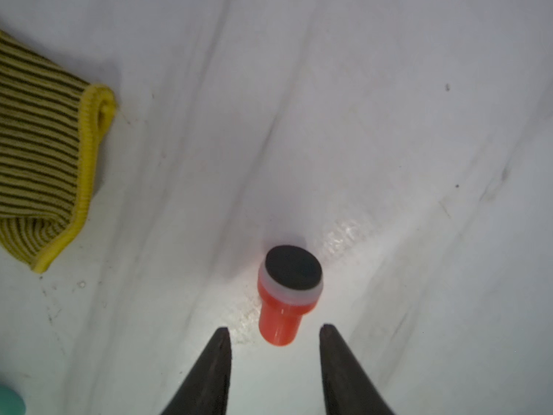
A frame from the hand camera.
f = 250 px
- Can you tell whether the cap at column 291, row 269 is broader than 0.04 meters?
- no
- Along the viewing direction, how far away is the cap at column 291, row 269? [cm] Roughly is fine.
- Depth: 10 centimeters.
